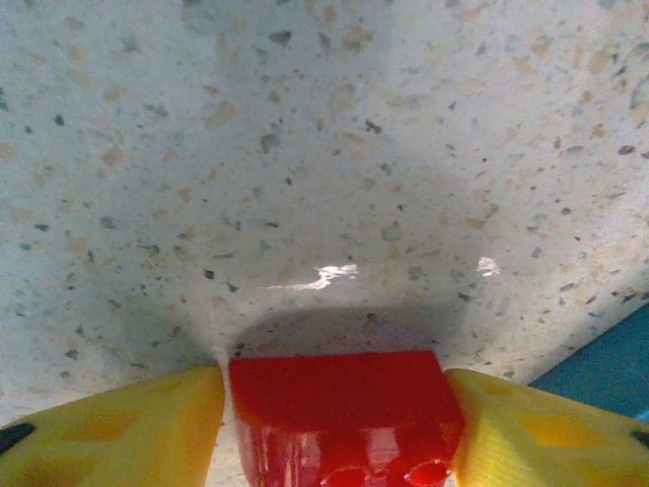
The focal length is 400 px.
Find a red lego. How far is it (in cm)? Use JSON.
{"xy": [361, 420], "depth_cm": 7.3}
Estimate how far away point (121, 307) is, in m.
0.08
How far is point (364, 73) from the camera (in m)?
0.06
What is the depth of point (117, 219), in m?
0.07
